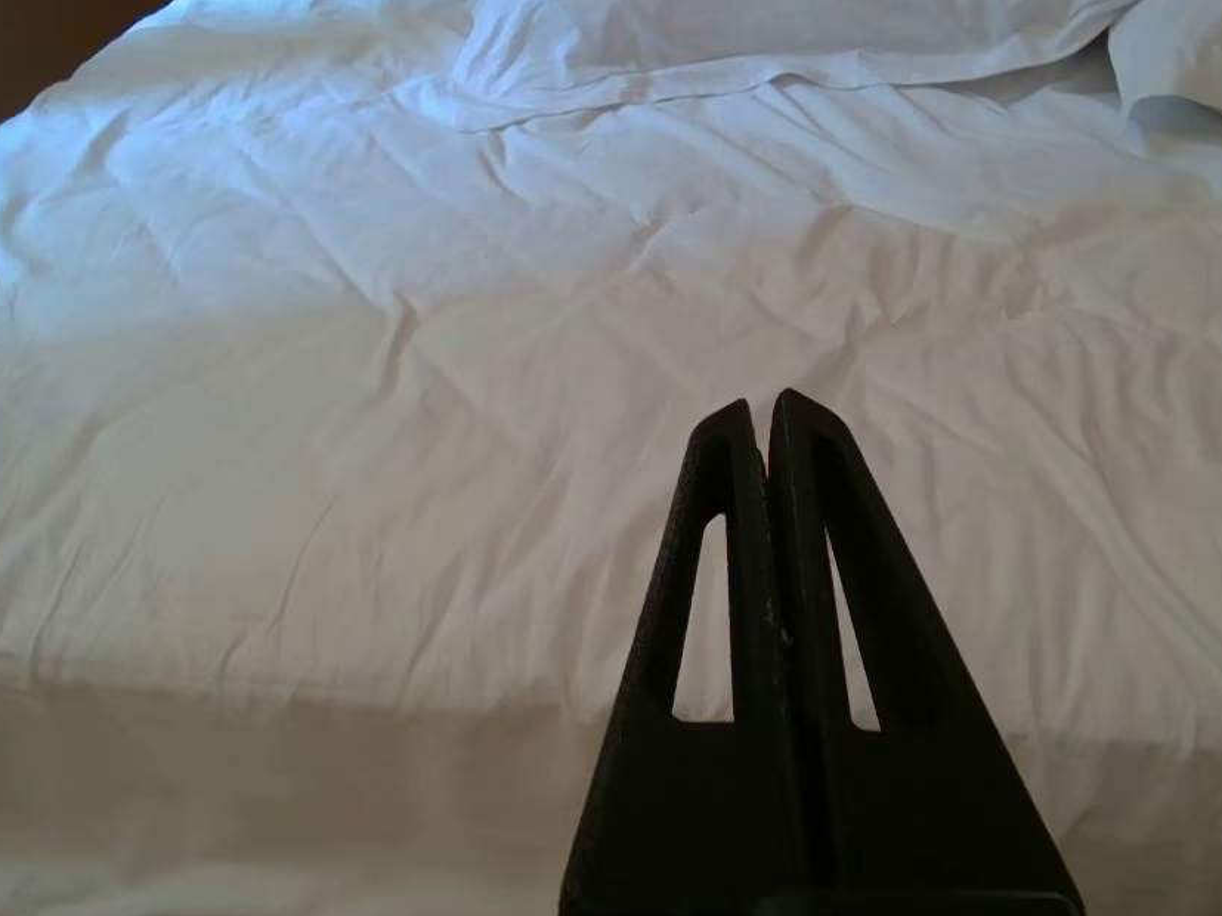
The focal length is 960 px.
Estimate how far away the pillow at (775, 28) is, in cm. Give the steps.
Actual size ≈ 62.2 cm
Edges: (473, 28), (1103, 28)
Apparent size = 1103 - 473 = 630 px
Depth = focal length * actual size / apparent size = 960 * 62.2 / 630 = 94.8 cm
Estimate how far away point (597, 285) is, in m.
0.711
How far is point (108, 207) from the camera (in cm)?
80.2
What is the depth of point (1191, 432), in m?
0.583
